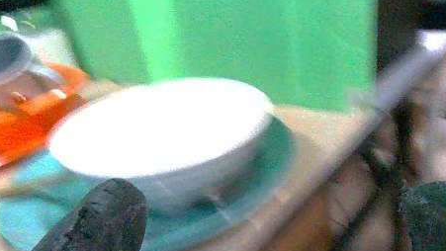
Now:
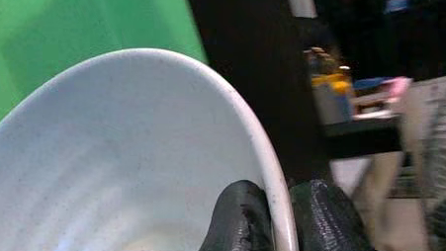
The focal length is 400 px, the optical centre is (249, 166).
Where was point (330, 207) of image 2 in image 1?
on the gripper
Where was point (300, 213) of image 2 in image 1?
on the gripper
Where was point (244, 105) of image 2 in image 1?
moved
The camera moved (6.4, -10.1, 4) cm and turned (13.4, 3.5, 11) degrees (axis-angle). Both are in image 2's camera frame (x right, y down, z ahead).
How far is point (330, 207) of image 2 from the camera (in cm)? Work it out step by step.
Match in image 1: it moves with the camera, so can't triangulate
Depth ≈ 7.5 cm
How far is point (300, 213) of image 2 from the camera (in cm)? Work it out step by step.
Match in image 1: it moves with the camera, so can't triangulate
Depth ≈ 7.6 cm
